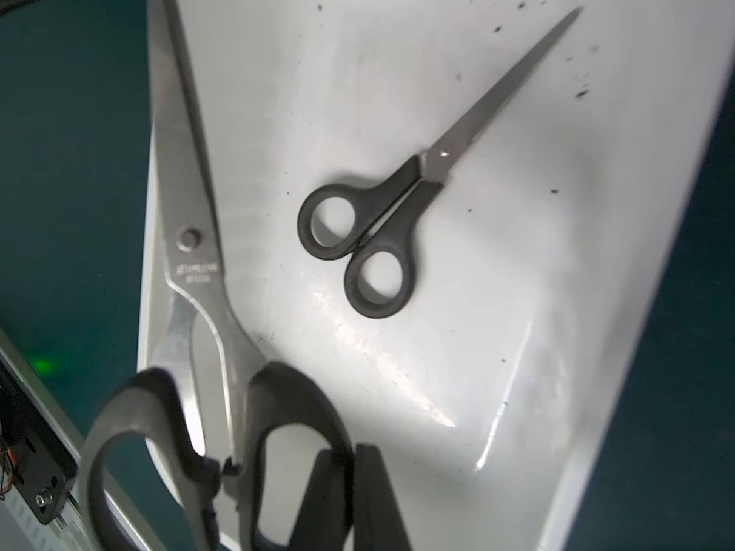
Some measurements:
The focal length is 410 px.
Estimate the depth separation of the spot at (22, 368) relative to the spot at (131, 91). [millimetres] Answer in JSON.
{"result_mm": 79}
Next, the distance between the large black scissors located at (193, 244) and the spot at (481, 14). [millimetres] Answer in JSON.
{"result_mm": 140}
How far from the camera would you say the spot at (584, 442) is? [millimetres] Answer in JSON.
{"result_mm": 143}
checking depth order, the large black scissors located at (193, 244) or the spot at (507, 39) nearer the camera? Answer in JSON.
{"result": "large black scissors located at (193, 244)"}
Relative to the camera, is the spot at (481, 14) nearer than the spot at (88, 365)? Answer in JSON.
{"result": true}
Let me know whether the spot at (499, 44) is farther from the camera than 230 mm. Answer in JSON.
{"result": false}
